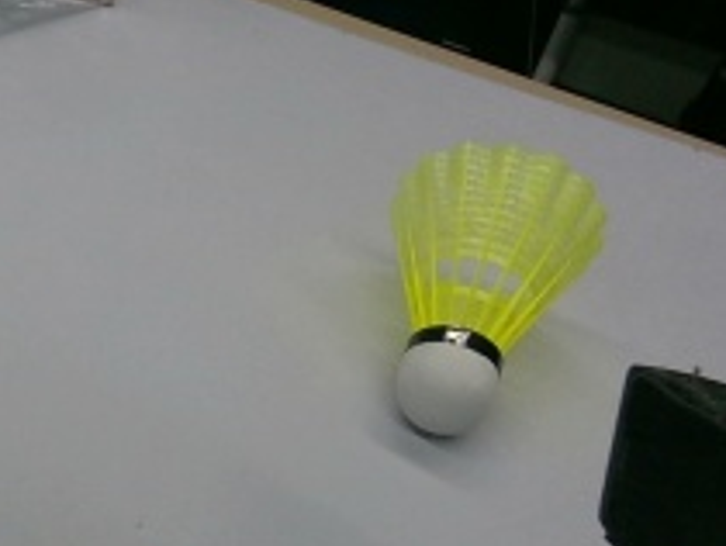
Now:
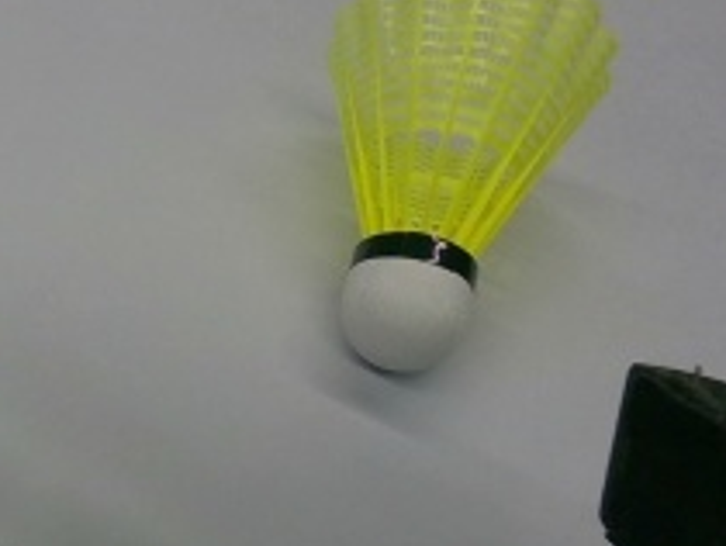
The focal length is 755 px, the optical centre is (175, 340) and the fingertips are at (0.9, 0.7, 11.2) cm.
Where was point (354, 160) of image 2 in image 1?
[409, 277]
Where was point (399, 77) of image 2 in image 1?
[447, 220]
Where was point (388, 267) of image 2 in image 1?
[435, 350]
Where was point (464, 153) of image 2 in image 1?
[495, 276]
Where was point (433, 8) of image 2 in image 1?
[474, 175]
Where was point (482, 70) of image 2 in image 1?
[508, 219]
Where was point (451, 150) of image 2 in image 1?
[484, 272]
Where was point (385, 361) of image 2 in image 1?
[428, 422]
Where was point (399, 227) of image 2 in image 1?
[444, 321]
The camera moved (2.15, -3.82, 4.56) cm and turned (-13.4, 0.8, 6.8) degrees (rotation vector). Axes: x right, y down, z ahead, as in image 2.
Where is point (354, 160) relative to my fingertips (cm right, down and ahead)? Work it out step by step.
Match in image 1: (409, 277)
Lens distortion: small
Corrected for the turn = (409, 277) rotated by (13.4, -0.8, -6.8) degrees = (389, 65)
Shift in y = 65 - 160 = -95 px
Pixels from centre = 65 - 340 = -275 px
Depth = (focal length * move down - pixels from centre * move ahead) / shift = (755 * (-3.82) - (-275) * 4.56) / (-95) = (-2884.1 - (-1254)) / (-95) = -1630.1 / (-95) = 17.2 cm
Right of the camera = (x - centre x) * depth / focal length = (354 - 175) * 17.2 / 755 = 4.1 cm
Down from the camera = (y - centre y) * depth / focal length = (160 - 340) * 17.2 / 755 = -4.1 cm
From the fingertips = (right, down, depth) - fingertips = (4.1, -4.1, 17.2) - (0.9, 0.7, 11.2) = (3.2, -4.8, 6.0) cm
Between the fingers? no
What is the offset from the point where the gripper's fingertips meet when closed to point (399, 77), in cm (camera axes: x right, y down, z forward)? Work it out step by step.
Match in image 1: (447, 220)
Lens distortion: small
Corrected for the turn = (447, 220) rotated by (13.4, -0.8, -6.8) degrees = (426, -4)
Shift in y = -4 - 77 = -81 px
Pixels from centre = -4 - 340 = -344 px
Depth = (focal length * move down - pixels from centre * move ahead) / shift = (755 * (-3.82) - (-344) * 4.56) / (-81) = (-2884.1 - (-1568.64)) / (-81) = -1315.46 / (-81) = 16.2 cm
Right of the camera = (x - centre x) * depth / focal length = (399 - 175) * 16.2 / 755 = 4.8 cm
Down from the camera = (y - centre y) * depth / focal length = (77 - 340) * 16.2 / 755 = -5.6 cm
From the fingertips = (right, down, depth) - fingertips = (4.8, -5.6, 16.2) - (0.9, 0.7, 11.2) = (3.9, -6.3, 5.0) cm
Between the fingers? no
